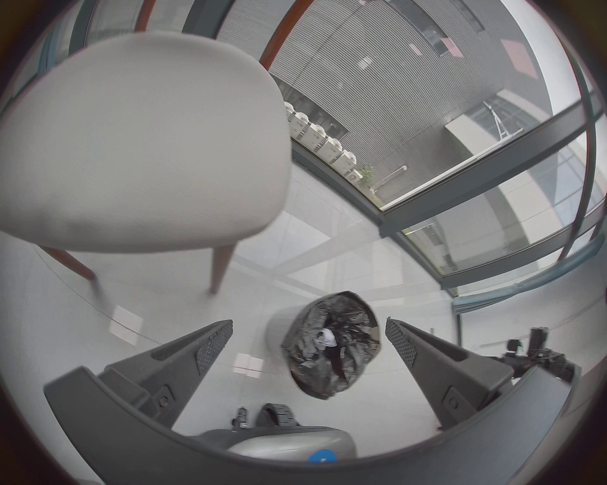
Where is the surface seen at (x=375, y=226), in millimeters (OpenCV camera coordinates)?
(393, -88, 859)

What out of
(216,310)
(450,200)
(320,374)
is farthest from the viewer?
(450,200)

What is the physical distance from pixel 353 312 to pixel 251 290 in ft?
0.866

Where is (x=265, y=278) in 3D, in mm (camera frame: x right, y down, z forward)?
(-108, 100, 445)

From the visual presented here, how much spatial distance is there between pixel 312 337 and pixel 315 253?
323 millimetres

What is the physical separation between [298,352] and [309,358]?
1.06 inches

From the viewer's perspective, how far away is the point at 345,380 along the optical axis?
28.2 cm

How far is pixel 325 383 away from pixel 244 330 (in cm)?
22.8

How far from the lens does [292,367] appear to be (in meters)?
0.237

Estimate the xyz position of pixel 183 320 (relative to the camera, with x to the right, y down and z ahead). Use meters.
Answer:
(-0.275, 0.178, 0.296)

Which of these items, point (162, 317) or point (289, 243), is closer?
point (162, 317)

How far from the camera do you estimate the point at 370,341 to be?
0.340 m

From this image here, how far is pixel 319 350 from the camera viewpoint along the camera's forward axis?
0.898 ft

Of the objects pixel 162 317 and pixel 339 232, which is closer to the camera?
pixel 162 317

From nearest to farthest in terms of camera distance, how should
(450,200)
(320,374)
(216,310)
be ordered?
(320,374) → (216,310) → (450,200)

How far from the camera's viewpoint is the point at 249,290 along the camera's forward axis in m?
0.411

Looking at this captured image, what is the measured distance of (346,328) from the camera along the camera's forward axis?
0.344m

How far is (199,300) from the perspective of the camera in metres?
0.335

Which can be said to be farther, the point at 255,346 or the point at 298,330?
the point at 255,346

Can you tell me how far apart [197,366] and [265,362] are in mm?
404

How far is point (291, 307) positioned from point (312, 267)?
14.9 centimetres

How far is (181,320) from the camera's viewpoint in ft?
0.970

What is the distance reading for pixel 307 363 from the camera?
0.249 metres
